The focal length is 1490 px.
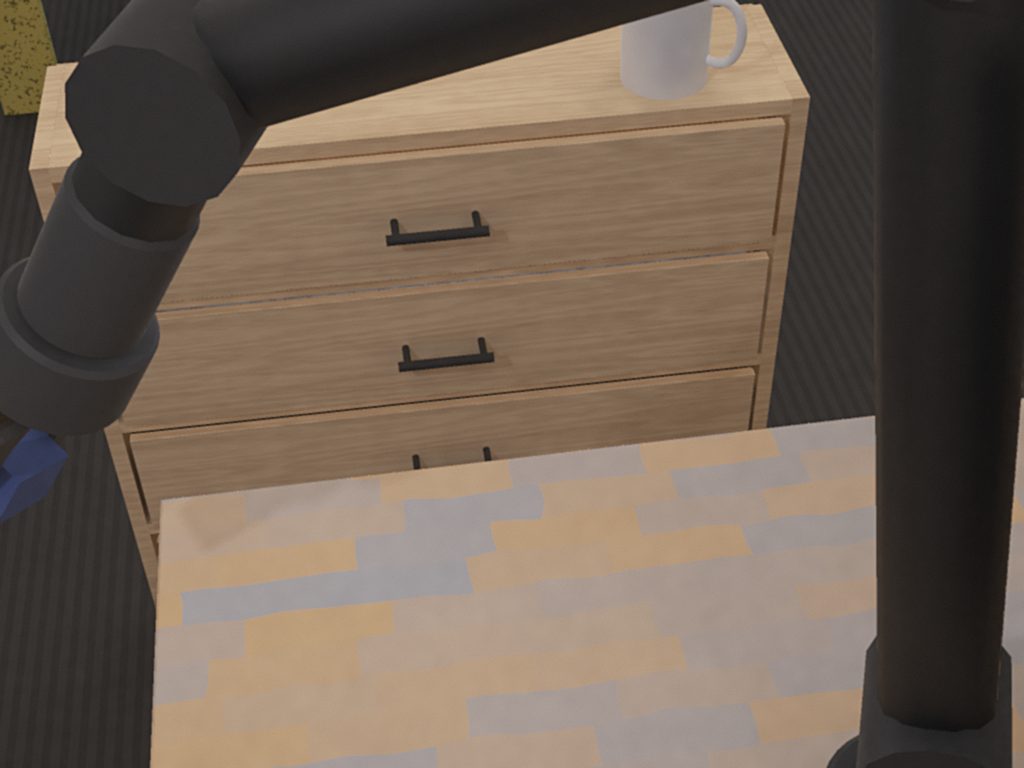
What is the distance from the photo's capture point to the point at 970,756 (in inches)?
27.29

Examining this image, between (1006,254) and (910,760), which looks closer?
(1006,254)

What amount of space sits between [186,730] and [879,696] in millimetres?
401

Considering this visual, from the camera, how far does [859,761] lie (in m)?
0.727

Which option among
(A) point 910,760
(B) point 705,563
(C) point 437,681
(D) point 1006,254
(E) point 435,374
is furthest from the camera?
(E) point 435,374

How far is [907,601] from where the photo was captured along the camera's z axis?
65.2cm

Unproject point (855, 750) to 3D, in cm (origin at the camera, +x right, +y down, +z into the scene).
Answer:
(18.8, 20.0, 81.3)

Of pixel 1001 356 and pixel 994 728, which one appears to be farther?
pixel 994 728

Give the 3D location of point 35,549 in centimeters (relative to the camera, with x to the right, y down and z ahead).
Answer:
(-69.0, 24.0, 215.8)

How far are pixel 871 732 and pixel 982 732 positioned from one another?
0.052 meters

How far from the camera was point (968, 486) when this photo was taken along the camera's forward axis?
0.595 meters

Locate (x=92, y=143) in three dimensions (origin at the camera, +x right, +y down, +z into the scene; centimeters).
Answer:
(-16.8, -9.6, 59.6)

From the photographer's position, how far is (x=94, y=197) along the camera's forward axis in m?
0.629

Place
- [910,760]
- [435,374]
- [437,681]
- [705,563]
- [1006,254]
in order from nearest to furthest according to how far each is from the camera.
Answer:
[1006,254], [910,760], [437,681], [705,563], [435,374]

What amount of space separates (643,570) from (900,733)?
0.888 ft

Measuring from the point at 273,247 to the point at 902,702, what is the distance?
919mm

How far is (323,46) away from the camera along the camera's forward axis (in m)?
0.547

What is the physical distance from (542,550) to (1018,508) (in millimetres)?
317

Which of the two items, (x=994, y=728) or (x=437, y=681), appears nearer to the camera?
(x=994, y=728)

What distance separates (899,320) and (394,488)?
51.8 centimetres

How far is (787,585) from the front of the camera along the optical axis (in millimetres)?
944

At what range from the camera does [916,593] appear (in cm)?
64.6

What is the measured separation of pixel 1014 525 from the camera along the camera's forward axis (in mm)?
977
